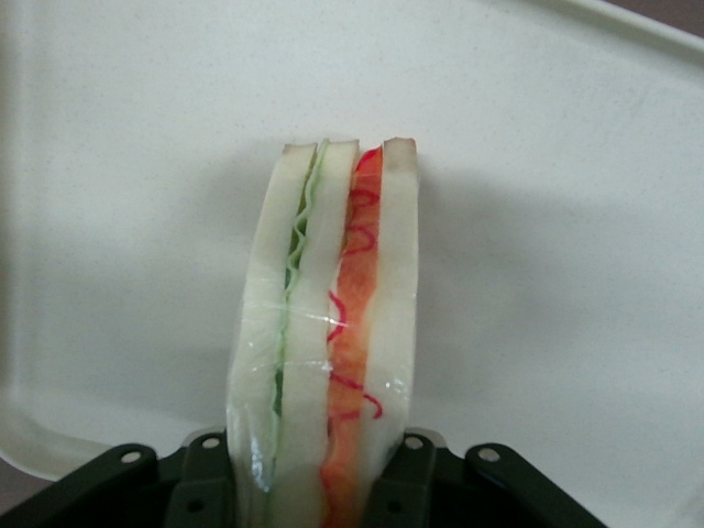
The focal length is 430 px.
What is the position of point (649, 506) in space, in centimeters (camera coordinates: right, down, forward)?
(16.2, 13.0, 23.4)

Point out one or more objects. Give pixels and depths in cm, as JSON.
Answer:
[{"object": "sandwich", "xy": [331, 319], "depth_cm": 11.1}]

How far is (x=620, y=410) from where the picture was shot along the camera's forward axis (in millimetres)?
210

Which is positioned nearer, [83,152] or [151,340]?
[83,152]

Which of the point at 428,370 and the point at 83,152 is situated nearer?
the point at 83,152

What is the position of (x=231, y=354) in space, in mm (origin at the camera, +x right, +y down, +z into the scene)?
(-56, 39, 195)

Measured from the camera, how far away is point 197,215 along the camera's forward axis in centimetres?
17.5

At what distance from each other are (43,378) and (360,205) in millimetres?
185

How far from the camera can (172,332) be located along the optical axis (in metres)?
0.195

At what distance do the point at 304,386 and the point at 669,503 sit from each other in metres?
0.245

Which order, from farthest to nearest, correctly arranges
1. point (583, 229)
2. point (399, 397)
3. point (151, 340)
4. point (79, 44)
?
point (151, 340)
point (583, 229)
point (79, 44)
point (399, 397)

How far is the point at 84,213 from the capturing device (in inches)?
6.89

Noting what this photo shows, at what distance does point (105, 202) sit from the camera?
173 millimetres

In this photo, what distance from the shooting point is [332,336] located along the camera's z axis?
0.110 m

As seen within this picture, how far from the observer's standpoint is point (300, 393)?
0.106m

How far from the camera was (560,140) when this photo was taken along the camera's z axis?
0.537 feet

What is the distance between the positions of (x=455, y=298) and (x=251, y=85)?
12.0 centimetres

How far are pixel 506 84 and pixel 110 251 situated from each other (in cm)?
17.3
